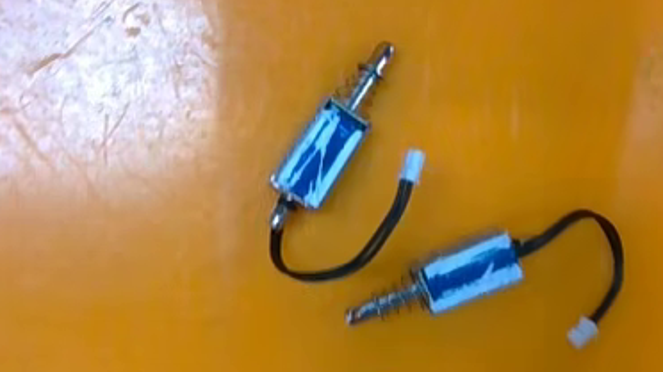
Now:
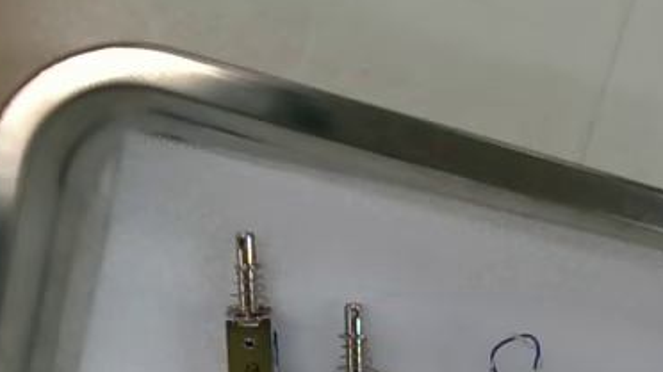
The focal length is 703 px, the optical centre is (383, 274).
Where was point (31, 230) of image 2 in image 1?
out of view
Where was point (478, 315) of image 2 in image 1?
out of view
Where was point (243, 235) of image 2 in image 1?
out of view
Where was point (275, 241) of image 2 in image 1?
out of view
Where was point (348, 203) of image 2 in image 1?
out of view
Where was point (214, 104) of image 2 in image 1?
out of view
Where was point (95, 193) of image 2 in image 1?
out of view
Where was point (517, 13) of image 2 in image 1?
out of view
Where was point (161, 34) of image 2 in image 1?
out of view
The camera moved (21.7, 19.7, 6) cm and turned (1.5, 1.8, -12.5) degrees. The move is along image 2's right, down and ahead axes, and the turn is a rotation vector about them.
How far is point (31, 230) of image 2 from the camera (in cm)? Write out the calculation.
Match in image 1: out of view, so can't triangulate
Depth by eye ≈ 18.3 cm
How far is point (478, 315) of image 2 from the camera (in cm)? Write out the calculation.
Match in image 1: out of view, so can't triangulate
Depth by eye ≈ 22.7 cm
